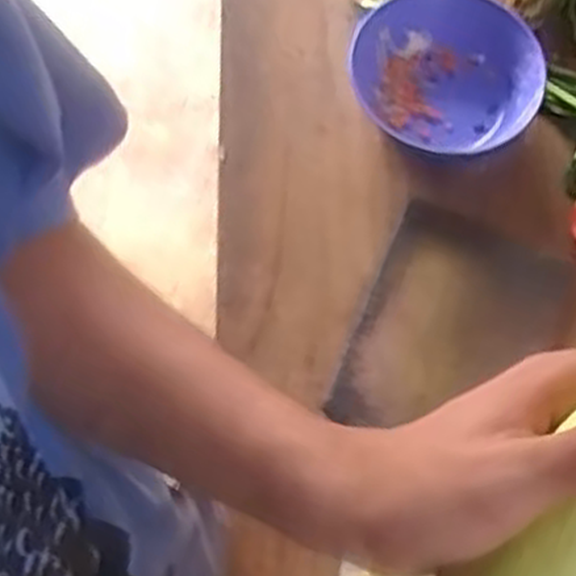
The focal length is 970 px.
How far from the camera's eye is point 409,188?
29.75 inches

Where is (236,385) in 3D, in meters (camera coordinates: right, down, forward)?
(-0.018, 0.035, 0.341)

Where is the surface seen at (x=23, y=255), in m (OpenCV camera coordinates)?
(-0.097, -0.011, 0.376)

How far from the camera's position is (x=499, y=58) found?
786 mm

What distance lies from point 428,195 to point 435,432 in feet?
1.566

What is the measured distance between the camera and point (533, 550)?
274mm

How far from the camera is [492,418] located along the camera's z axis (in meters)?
0.290

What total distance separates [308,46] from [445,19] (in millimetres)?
112

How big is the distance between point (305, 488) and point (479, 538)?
6.1 cm

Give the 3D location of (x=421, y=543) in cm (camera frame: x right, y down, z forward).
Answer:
(4.0, 7.7, 28.2)

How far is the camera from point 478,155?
0.756 metres

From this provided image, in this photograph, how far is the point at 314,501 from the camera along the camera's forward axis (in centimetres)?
30.3

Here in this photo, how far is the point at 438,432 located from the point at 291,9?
61.1cm

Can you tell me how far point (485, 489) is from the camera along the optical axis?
0.263 metres

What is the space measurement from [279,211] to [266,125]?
76 millimetres

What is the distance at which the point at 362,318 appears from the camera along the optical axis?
0.704 meters

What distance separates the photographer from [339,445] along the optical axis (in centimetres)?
31.1

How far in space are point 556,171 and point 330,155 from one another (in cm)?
17.8
